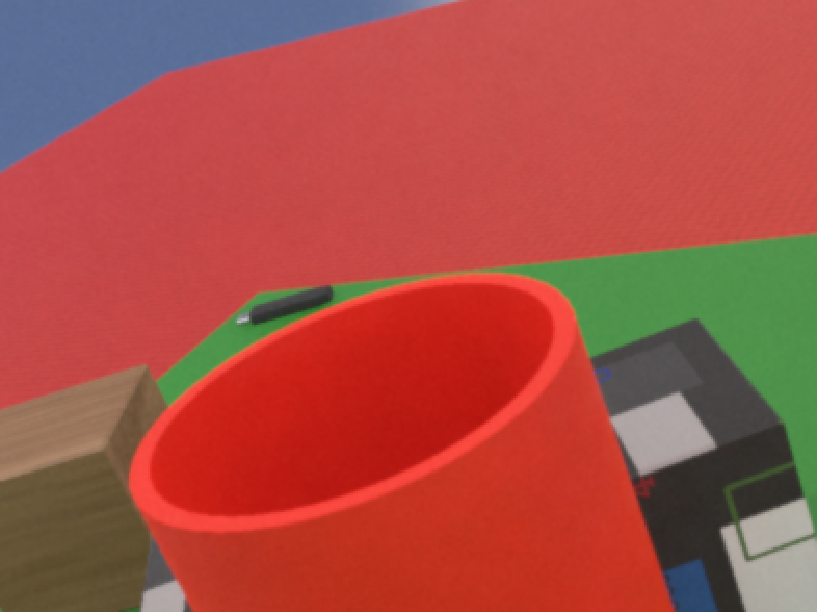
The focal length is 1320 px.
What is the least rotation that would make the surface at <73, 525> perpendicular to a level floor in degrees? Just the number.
0
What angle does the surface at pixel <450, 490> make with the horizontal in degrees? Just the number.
90
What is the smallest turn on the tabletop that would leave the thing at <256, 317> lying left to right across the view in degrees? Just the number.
6
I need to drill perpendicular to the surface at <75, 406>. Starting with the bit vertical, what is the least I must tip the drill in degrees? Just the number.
0
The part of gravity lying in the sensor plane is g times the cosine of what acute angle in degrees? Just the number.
21
